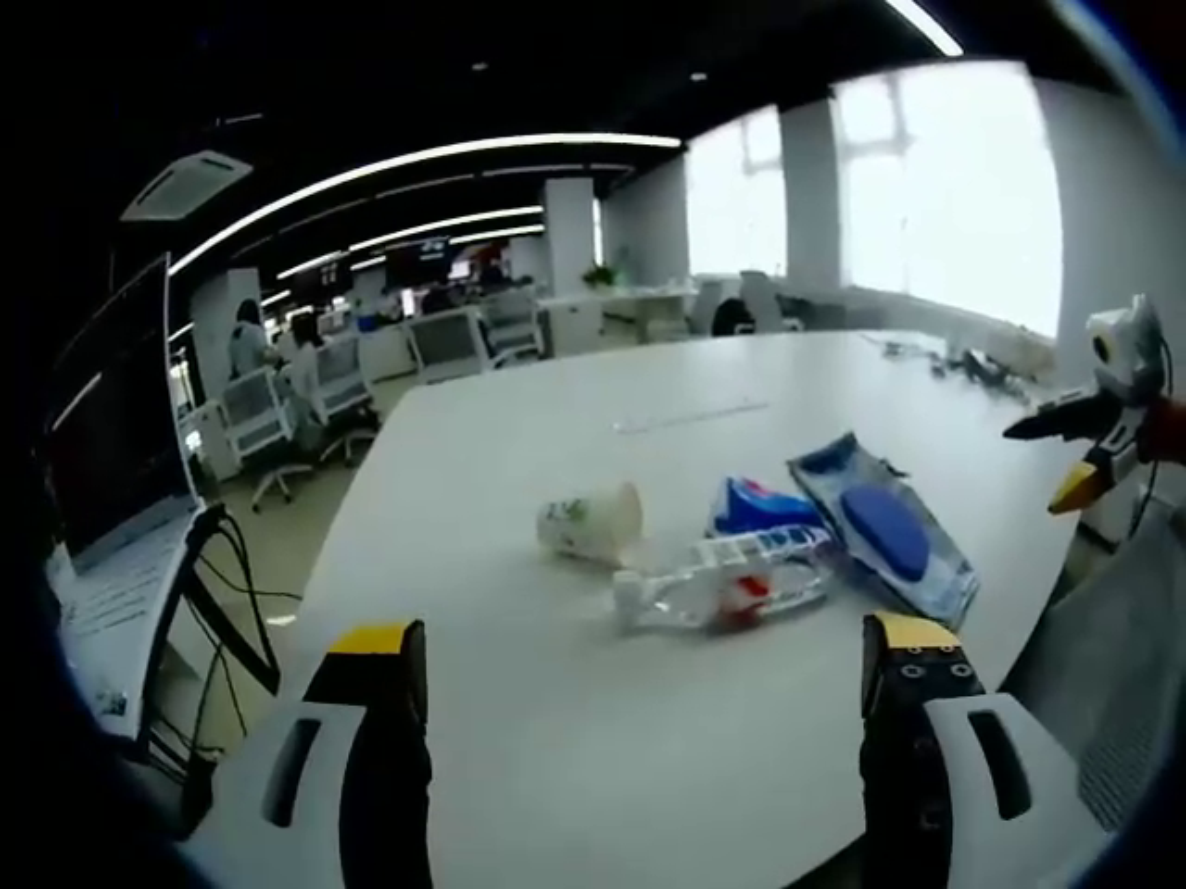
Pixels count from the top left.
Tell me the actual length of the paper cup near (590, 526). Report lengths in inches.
Roughly 3.7 in.

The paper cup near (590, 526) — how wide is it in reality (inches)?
The paper cup near (590, 526): about 2.3 in.

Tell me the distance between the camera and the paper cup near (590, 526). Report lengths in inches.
The depth is 12.8 in.

